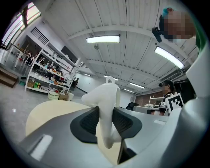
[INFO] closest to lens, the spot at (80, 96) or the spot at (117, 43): the spot at (117, 43)
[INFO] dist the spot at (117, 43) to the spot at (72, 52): 7.29 m
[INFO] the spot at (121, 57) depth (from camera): 2.12 m
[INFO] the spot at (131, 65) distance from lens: 2.33 m
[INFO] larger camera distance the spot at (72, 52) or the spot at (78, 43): the spot at (72, 52)
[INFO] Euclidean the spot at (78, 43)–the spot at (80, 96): 3.83 m
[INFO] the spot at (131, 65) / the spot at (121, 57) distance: 0.71 m
